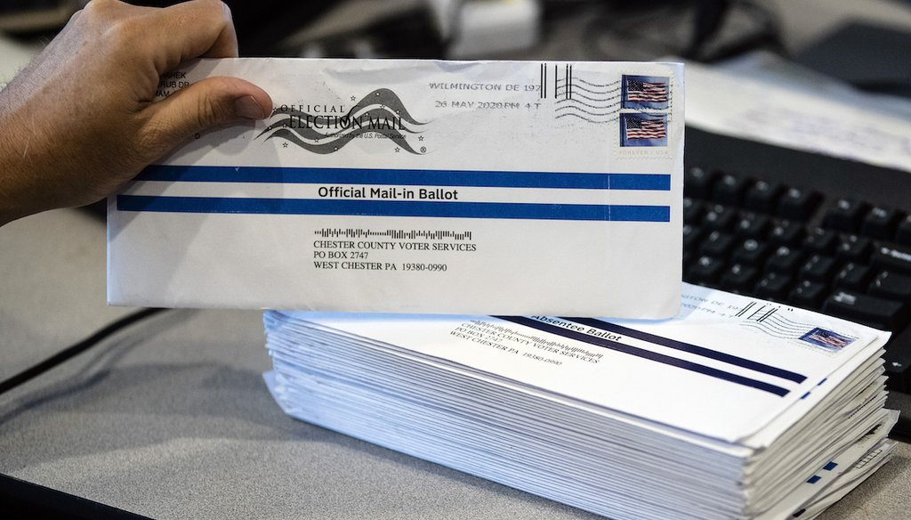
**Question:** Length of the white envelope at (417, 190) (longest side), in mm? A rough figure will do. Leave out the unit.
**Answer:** 241

